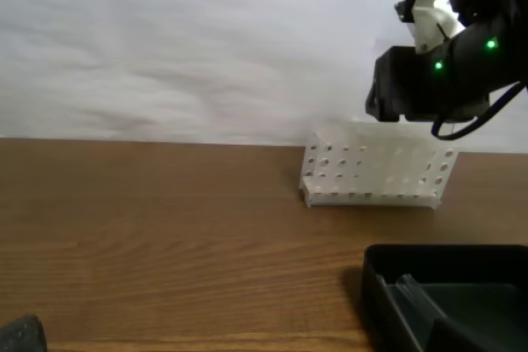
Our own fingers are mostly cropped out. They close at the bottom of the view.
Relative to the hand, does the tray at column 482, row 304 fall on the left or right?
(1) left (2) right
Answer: 2
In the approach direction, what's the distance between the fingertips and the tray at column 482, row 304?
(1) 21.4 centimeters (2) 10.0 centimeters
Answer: 1
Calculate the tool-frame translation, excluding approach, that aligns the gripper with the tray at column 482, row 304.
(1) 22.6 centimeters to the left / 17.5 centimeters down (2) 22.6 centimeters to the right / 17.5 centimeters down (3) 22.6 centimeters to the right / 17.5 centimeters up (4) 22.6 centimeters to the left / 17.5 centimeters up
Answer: 2
